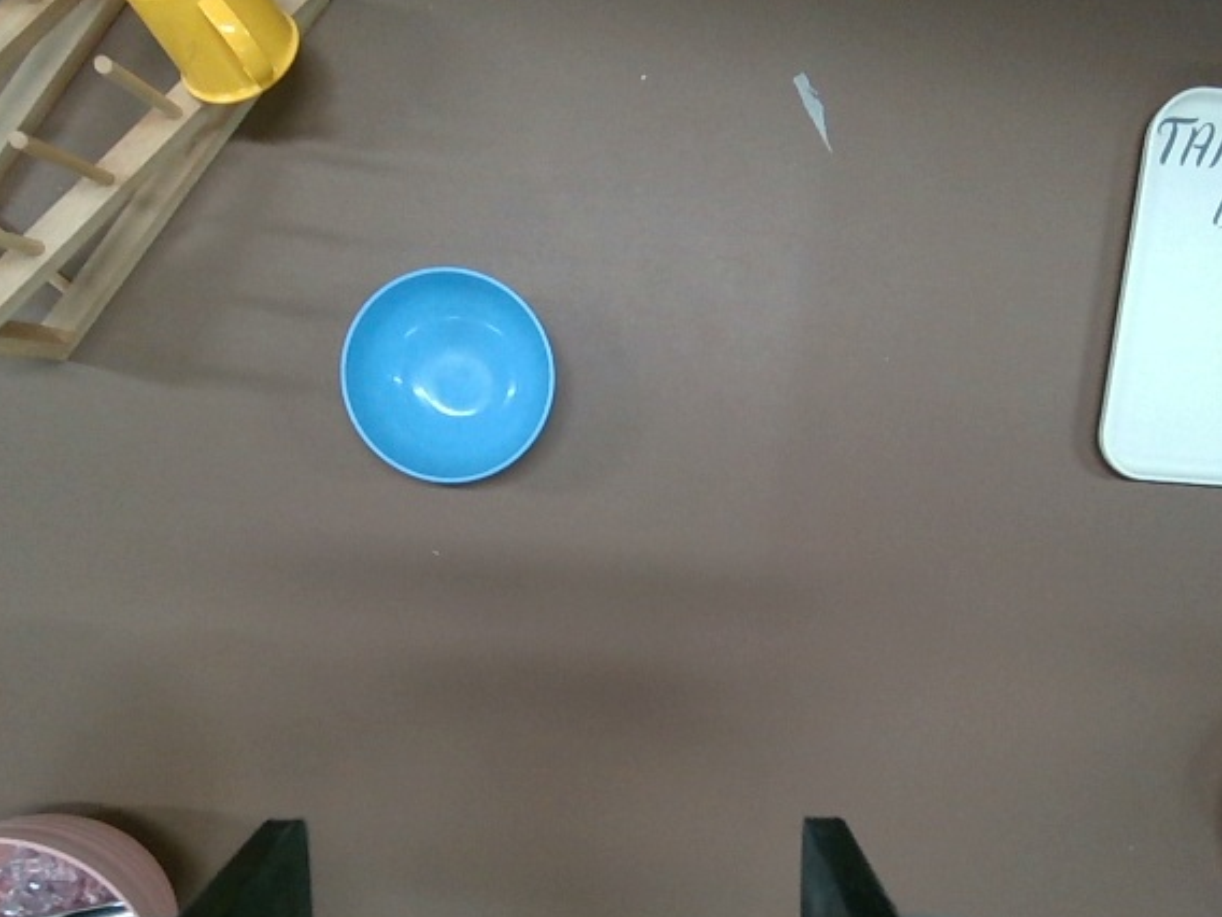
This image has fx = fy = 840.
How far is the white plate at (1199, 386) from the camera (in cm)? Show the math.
Actual span ≈ 27.1 cm
Edge pixels: (1196, 89), (1196, 483)
Span in pixels = 483 - 89 = 394 px
Depth = focal length × actual span / span in pixels = 840 × 27.1 / 394 = 57.8 cm
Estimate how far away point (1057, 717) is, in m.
0.63
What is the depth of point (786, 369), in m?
0.58
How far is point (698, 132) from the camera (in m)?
0.56
